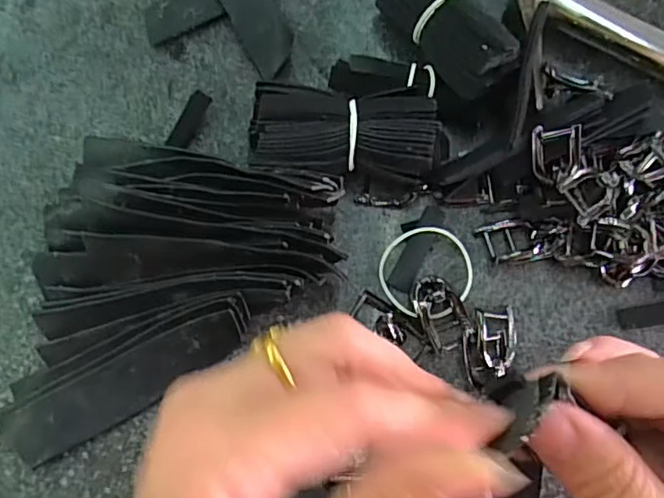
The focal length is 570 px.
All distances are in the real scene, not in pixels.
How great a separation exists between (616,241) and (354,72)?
157mm

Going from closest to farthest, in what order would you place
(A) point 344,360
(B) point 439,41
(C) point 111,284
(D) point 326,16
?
1. (A) point 344,360
2. (C) point 111,284
3. (B) point 439,41
4. (D) point 326,16

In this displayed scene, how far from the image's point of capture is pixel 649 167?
285mm

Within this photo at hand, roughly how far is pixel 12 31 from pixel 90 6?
0.147 ft

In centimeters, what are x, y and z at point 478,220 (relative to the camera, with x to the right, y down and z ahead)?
(7.6, -1.5, 29.4)

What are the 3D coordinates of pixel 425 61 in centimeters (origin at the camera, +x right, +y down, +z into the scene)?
(5.0, -10.0, 30.3)

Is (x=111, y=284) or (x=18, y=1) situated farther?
(x=18, y=1)

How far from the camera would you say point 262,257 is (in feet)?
0.830

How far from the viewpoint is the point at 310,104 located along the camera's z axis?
0.278 m

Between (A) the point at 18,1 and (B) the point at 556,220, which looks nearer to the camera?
(B) the point at 556,220

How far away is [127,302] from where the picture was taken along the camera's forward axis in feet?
0.862

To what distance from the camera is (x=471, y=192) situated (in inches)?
11.76

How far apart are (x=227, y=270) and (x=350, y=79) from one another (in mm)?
122

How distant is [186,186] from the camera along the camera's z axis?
27.3 cm

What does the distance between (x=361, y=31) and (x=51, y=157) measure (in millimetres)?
184

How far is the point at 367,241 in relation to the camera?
0.960 ft

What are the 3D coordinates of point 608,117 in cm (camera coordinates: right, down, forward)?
(14.0, -6.7, 28.7)

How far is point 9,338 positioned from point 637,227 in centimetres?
31.4

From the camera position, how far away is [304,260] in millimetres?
253

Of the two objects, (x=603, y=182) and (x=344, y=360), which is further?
(x=603, y=182)

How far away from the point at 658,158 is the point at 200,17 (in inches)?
10.05

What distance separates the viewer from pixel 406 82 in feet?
0.975

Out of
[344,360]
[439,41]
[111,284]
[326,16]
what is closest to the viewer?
[344,360]
